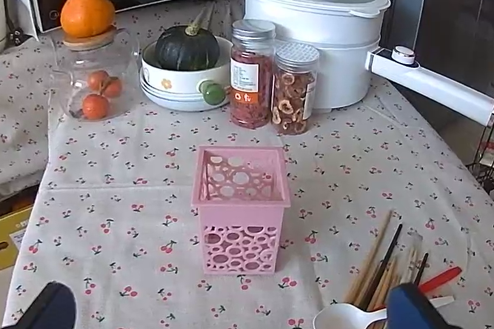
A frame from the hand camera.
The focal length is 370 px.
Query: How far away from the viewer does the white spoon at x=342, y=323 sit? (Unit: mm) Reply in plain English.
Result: The distance from the camera to the white spoon at x=342, y=323 is 294 millimeters.
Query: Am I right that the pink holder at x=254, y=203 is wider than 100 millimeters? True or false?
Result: False
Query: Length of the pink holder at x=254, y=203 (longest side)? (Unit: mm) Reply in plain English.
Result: The physical length of the pink holder at x=254, y=203 comes to roughly 120 millimeters.
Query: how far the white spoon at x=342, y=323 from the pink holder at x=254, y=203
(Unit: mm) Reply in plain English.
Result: The segment joining the white spoon at x=342, y=323 and the pink holder at x=254, y=203 has a length of 131 millimeters.
